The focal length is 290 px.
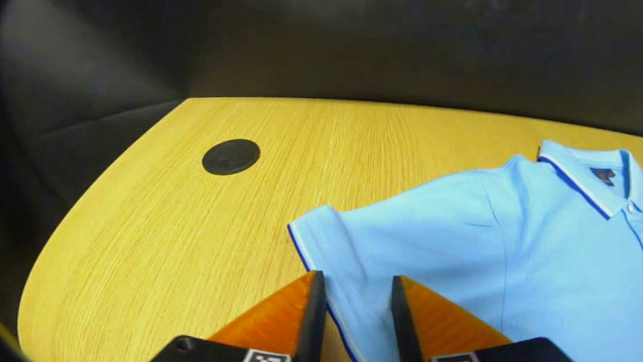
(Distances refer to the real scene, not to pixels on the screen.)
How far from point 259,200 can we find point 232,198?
0.023 meters

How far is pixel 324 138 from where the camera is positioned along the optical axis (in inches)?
10.51

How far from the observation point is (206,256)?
181 millimetres

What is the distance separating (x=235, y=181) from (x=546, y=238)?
9.63 inches

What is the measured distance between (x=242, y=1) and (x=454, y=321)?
13.09 inches

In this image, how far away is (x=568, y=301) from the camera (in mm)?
115

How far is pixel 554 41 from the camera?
8.00 inches

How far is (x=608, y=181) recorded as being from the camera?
17.5cm

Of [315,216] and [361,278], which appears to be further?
[315,216]

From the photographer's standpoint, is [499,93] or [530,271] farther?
[499,93]

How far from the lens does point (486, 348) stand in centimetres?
6.9

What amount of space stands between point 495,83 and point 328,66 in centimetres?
18.8

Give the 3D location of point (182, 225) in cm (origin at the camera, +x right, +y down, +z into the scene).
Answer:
(-10.8, 4.0, 20.1)

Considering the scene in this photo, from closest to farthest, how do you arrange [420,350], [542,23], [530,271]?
[420,350]
[530,271]
[542,23]

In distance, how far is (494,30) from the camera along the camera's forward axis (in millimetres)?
217

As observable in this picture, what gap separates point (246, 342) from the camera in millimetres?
84

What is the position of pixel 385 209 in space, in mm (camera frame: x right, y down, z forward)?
(42, 22, 185)

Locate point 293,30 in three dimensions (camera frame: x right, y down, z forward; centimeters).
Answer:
(-3.4, -17.1, 25.3)

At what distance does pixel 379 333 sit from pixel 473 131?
0.237 m

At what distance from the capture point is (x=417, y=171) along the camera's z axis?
0.745 ft

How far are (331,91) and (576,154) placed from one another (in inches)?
10.96

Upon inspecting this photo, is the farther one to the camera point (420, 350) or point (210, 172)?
point (210, 172)

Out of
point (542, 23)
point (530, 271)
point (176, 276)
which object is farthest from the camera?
point (542, 23)
